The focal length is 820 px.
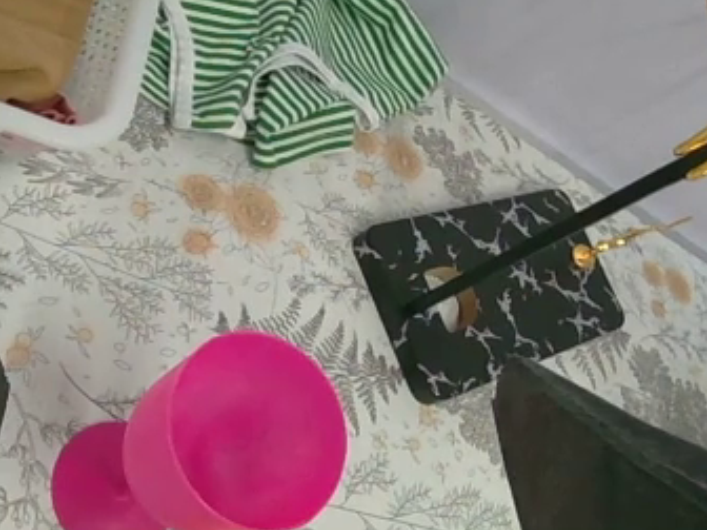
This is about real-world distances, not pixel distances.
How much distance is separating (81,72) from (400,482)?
1.121 ft

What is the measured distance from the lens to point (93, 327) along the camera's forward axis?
18.74 inches

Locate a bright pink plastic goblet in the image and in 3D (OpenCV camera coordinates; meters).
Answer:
(236,436), at (-0.058, 0.084, 0.399)

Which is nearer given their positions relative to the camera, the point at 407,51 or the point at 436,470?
the point at 436,470

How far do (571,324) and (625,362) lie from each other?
0.096m

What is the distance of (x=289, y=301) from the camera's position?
570 mm

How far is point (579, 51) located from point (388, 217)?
253 mm

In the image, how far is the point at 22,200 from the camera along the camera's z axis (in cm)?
47.8

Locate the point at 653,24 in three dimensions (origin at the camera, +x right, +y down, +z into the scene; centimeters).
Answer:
(25.3, -20.5, 72.5)

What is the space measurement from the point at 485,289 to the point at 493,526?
182mm

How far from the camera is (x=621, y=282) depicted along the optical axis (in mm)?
819

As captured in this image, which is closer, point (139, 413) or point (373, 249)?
point (139, 413)

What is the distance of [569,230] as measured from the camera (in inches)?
19.98

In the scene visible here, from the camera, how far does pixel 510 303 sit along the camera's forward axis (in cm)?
67.8

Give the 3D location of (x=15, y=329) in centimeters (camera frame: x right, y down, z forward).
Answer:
(-19.2, 3.6, 44.6)

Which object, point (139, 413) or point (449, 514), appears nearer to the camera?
point (139, 413)

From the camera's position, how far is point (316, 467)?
0.353 metres

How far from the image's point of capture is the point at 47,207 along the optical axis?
0.486m
